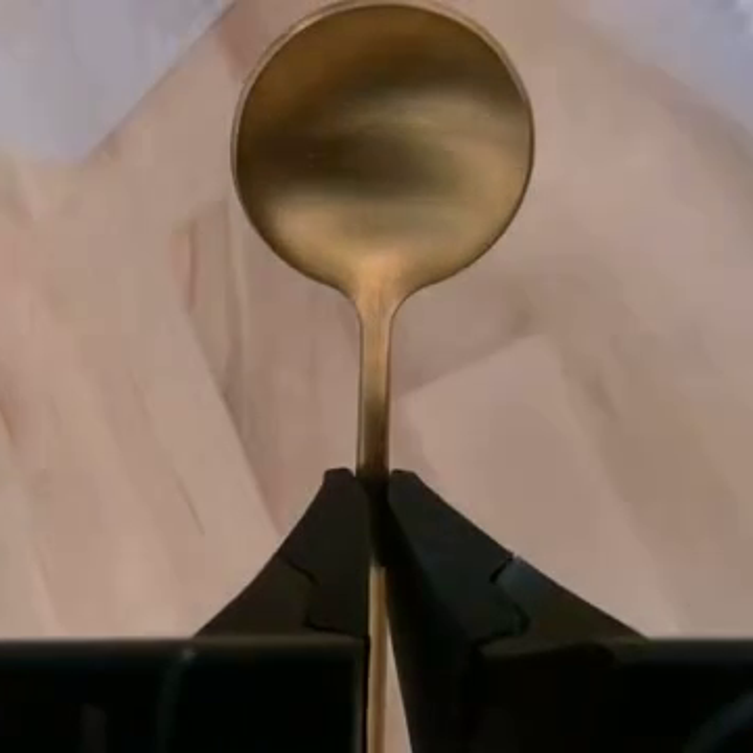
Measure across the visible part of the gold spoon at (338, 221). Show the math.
True span ≈ 3.7 cm
Opposite edges: (234, 174), (451, 273)
Apparent span = √((451 - 234)² + (273 - 174)²) = 239 px
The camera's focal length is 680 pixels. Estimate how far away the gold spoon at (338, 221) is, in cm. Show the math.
Depth = focal length × true span / apparent span = 680 × 3.7 / 239 = 10.5 cm
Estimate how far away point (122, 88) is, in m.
0.22
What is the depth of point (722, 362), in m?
0.15
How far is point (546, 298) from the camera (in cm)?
16.8
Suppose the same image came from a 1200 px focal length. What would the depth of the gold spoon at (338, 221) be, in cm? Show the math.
Depth = focal length × true span / apparent span = 1200 × 3.7 / 239 = 18.6 cm
